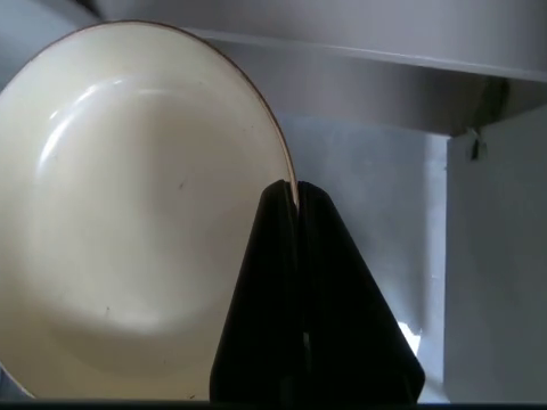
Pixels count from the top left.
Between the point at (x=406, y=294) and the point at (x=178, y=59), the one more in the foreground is the point at (x=178, y=59).
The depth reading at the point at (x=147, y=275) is 0.171 m.
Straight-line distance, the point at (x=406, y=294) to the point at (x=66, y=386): 0.662 m.
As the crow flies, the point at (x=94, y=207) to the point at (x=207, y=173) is 0.059 m.
